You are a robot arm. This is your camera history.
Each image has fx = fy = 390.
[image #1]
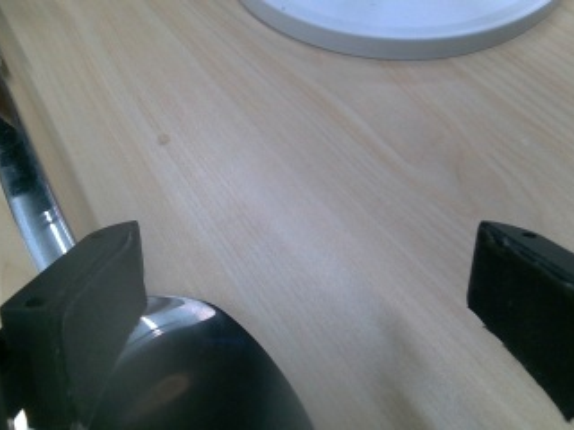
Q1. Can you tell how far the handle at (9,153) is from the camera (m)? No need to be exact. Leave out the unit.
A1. 0.16

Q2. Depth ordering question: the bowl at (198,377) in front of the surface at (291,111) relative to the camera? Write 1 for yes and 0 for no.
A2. 1

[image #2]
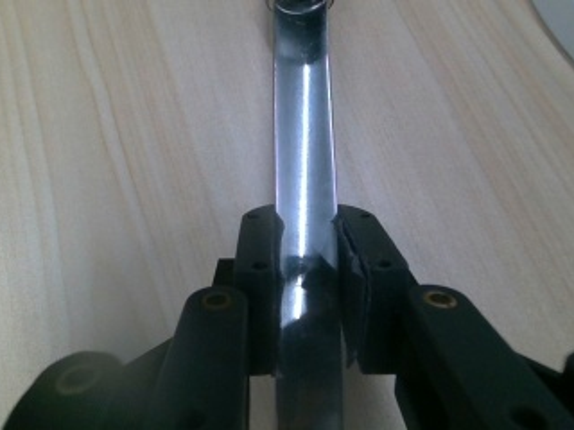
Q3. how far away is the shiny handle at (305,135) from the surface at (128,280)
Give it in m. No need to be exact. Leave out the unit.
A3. 0.07

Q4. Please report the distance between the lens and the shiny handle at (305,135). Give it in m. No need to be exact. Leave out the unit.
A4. 0.10

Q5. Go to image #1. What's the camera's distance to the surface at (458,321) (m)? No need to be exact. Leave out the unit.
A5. 0.14

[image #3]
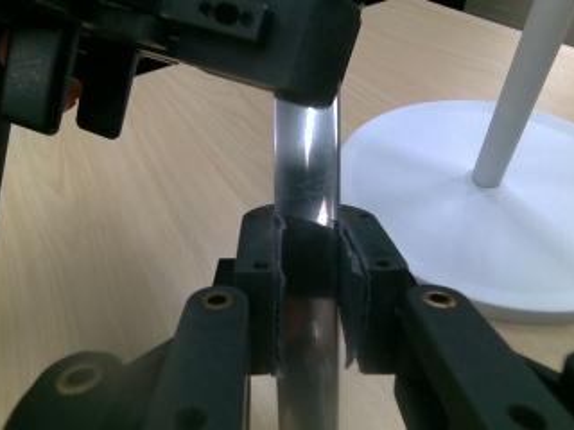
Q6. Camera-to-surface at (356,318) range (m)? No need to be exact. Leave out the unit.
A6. 0.08

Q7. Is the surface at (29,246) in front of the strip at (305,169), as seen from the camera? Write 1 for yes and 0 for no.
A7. 0

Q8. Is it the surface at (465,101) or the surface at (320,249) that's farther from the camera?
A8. surface at (465,101)

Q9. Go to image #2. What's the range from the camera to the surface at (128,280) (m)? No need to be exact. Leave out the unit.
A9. 0.11

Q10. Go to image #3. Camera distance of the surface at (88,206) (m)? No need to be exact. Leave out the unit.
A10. 0.30

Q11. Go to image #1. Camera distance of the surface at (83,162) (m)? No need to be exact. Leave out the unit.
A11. 0.17

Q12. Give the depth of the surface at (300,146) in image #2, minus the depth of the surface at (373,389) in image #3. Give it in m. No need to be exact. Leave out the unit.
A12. -0.09

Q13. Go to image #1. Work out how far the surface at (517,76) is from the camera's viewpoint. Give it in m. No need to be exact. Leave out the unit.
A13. 0.19

